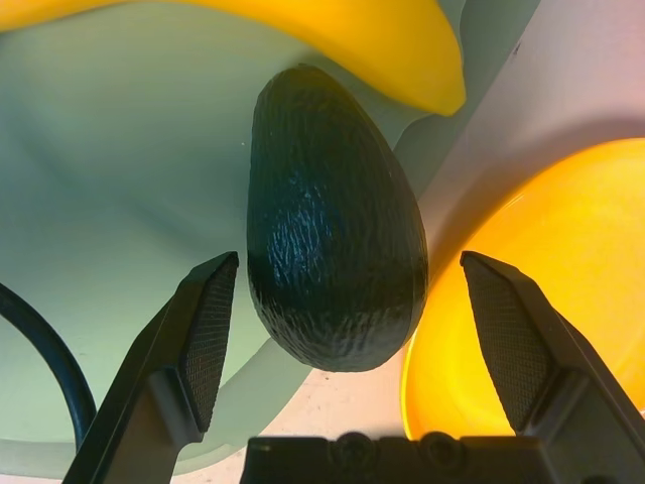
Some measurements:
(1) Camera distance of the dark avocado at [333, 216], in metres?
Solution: around 0.098 m
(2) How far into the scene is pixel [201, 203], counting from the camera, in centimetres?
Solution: around 14.6 cm
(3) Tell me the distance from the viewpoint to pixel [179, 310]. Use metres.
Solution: around 0.092 m
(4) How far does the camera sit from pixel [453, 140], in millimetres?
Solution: around 158 mm
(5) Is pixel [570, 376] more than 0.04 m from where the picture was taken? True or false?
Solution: true
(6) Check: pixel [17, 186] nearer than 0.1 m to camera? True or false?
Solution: false
